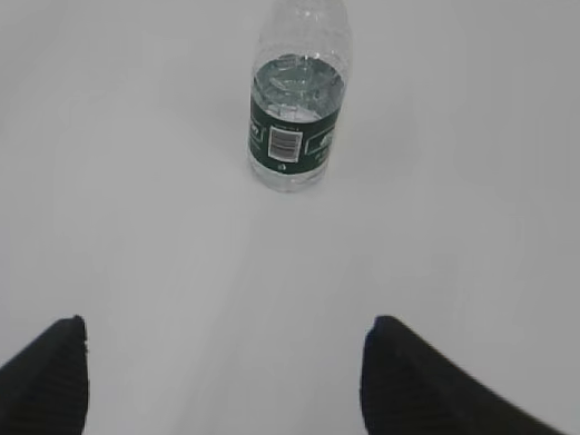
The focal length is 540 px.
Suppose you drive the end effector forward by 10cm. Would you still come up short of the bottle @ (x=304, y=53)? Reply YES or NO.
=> YES
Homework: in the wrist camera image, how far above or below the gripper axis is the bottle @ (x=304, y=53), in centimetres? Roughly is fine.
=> up: 3
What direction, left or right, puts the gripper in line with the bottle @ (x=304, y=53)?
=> right
